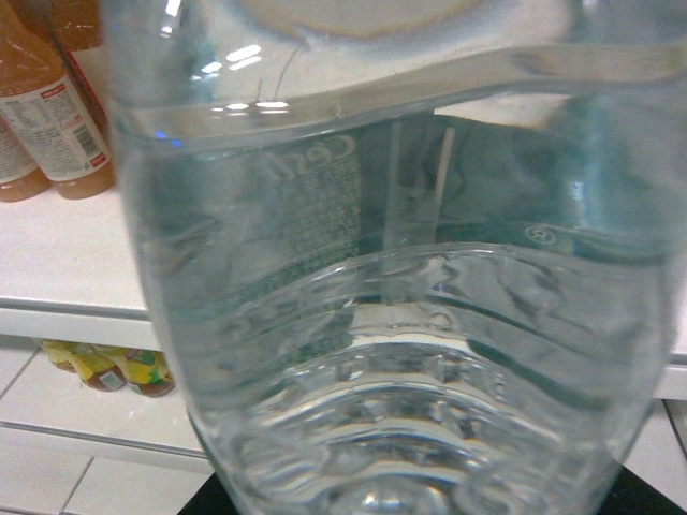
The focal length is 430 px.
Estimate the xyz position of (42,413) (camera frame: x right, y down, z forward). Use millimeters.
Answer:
(-436, 207, 605)

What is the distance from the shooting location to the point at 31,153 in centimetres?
38.7

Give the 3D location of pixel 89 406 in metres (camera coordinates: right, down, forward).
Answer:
(-0.369, 0.196, 0.604)

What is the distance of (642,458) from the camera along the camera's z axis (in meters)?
0.493

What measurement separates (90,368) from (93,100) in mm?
355

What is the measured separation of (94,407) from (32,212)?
12.18 inches

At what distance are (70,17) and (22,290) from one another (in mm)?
233

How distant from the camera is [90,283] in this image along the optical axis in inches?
13.59

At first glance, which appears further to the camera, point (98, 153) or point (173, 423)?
point (173, 423)

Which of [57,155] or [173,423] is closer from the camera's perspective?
[57,155]

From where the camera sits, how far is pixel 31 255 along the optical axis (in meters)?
0.380

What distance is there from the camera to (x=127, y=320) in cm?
31.4

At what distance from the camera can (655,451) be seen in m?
0.497

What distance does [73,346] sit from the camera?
1.770ft

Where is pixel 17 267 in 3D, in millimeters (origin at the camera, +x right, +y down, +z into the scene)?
(-290, 0, 371)

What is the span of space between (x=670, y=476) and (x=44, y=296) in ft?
2.133

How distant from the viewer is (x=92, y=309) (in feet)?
1.081

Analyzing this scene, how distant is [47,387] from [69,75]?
0.472 m

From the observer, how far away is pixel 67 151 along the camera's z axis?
385 mm

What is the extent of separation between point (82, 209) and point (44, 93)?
0.359 feet
